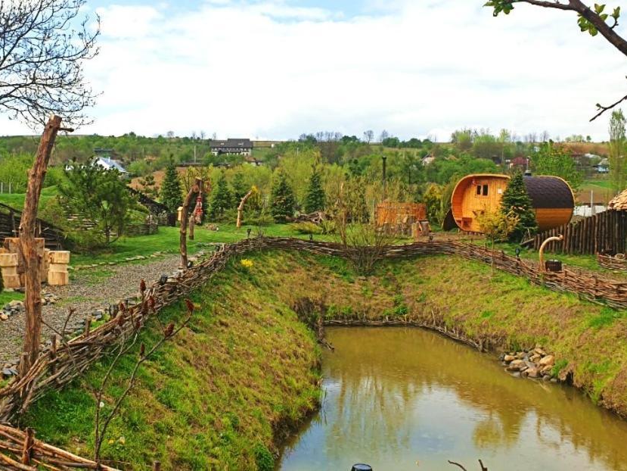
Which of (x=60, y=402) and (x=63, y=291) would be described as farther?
(x=63, y=291)

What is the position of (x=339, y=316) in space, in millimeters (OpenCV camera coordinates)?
(694, 2209, 19354)

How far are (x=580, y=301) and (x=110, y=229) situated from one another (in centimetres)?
1351

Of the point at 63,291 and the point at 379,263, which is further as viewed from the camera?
the point at 379,263

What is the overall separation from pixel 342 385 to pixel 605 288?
5839 millimetres

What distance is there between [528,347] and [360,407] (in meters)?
4.75

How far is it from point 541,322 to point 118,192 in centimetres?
1254

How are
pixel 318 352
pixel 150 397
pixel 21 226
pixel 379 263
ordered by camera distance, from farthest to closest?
pixel 379 263 > pixel 318 352 > pixel 150 397 > pixel 21 226

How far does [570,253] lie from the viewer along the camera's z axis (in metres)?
23.5

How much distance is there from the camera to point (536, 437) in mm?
11745

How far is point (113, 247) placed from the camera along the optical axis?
21573 mm

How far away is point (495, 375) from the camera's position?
1488 cm

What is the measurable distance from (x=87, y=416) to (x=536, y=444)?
7277 mm

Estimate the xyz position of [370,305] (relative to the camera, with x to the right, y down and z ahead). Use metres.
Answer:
(1.59, 1.94, 19.83)

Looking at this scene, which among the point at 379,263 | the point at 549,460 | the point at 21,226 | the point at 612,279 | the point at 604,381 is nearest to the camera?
the point at 21,226

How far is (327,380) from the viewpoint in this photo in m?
14.3

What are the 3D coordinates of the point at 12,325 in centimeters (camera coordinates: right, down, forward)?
(-479, 144, 1113)

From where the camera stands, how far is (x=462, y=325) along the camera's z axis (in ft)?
58.7

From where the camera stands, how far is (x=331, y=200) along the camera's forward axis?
76.5 feet

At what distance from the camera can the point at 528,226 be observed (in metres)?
26.8

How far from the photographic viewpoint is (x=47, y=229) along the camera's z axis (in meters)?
20.1

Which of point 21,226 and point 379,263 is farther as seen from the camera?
point 379,263

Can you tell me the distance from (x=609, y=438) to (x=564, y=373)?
251 centimetres
